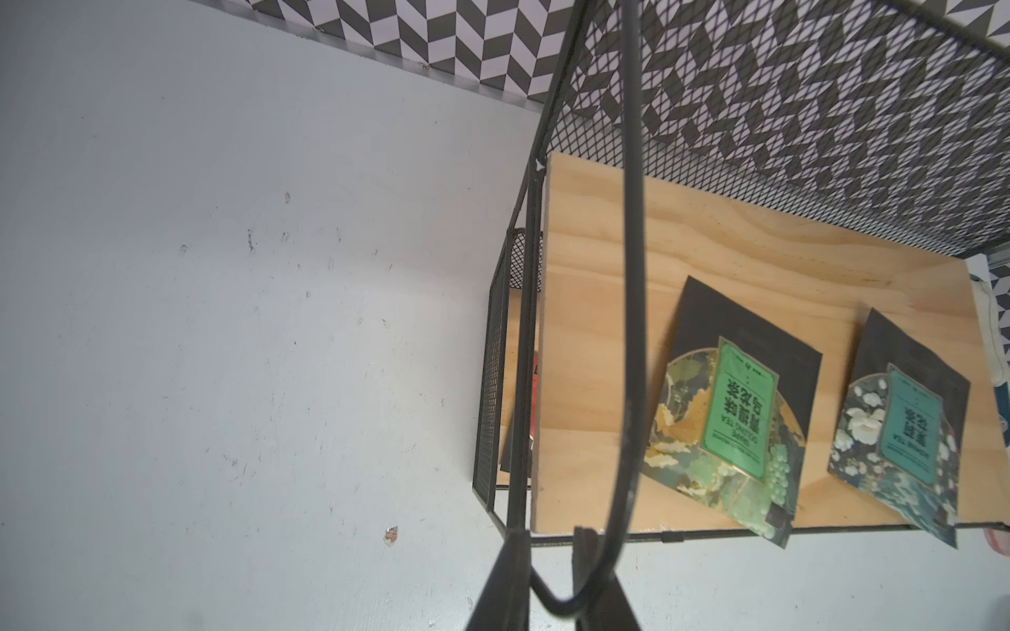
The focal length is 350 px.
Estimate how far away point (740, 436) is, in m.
0.161
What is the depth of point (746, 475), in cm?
15.9
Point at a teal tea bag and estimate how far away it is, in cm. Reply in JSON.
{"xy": [907, 433], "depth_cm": 19.1}
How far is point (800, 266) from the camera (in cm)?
20.5
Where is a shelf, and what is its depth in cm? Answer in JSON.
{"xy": [601, 230], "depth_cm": 17.7}
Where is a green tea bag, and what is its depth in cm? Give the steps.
Pixel: (739, 416)
Endpoints: (714, 508), (758, 316)
Apparent span = sqrt((758 - 714)^2 + (508 - 316)^2) = 197 px
True span: about 9.2 cm
Distance from the camera = focal length * true span / apparent span = 350 * 9.2 / 197 = 16.3 cm
